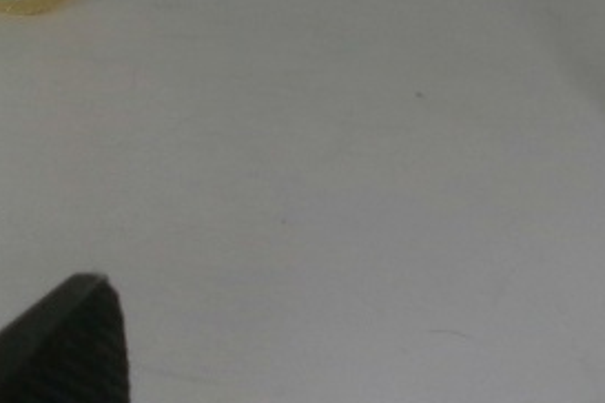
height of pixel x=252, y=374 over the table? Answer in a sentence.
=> It's 0.0 centimeters up.
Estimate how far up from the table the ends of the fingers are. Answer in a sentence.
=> I'd estimate 15.6 centimeters.
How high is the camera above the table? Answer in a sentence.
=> The camera is at 24.4 centimeters.
